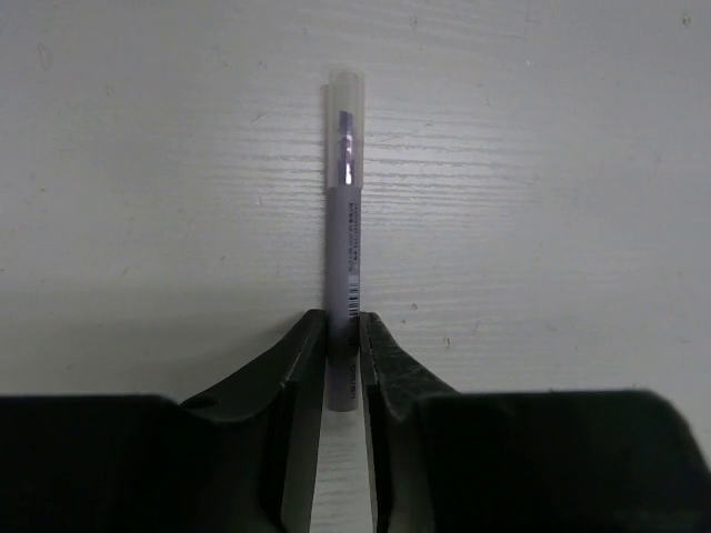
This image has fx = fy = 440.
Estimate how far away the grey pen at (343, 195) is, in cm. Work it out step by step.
True span ~ 11.8 cm
Edges: (342, 411), (345, 71)
Apparent span = sqrt((345 - 342)**2 + (411 - 71)**2) = 340 px
Distance = focal length * true span / apparent span = 440 * 11.8 / 340 = 15.3 cm
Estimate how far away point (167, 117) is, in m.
0.142
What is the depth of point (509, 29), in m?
0.163
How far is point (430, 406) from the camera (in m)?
0.034
